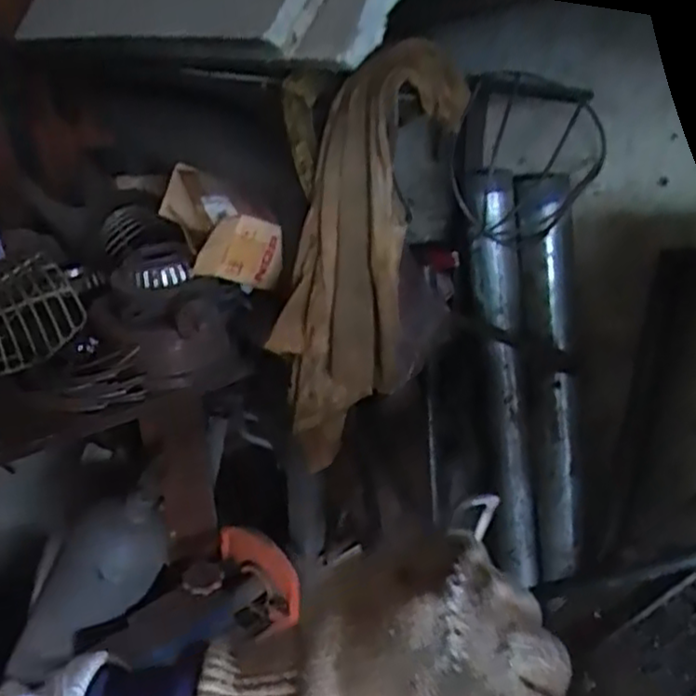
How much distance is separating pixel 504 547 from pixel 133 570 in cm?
64.7

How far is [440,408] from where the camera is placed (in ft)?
4.35

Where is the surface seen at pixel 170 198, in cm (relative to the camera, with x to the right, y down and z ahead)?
(-31.2, -26.3, 129.2)

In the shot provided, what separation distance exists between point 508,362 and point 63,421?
2.321 ft

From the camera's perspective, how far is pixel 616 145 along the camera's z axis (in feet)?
3.61

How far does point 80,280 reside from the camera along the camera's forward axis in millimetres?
1346

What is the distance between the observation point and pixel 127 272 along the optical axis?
3.653 feet

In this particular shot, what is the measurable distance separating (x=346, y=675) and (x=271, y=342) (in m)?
0.80

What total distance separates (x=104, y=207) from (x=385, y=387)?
2.829ft

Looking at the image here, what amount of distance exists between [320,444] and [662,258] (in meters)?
0.57

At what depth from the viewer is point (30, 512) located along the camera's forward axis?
1672mm

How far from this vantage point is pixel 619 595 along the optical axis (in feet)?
1.90

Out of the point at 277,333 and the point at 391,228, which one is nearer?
the point at 391,228

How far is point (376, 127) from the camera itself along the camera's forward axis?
2.844 feet

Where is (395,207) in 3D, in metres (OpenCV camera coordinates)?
(0.059, -0.175, 0.911)

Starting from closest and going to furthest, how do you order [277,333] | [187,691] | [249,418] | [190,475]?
[187,691] → [277,333] → [190,475] → [249,418]

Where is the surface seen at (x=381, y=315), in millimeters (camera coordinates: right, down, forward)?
(42, -40, 925)

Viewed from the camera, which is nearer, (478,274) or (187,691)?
(187,691)

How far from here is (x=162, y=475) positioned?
1.20m

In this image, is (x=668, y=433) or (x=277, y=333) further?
(x=668, y=433)

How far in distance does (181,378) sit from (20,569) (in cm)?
95.5

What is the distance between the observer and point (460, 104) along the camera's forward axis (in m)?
0.88

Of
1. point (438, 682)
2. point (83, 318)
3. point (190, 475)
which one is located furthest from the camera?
point (190, 475)
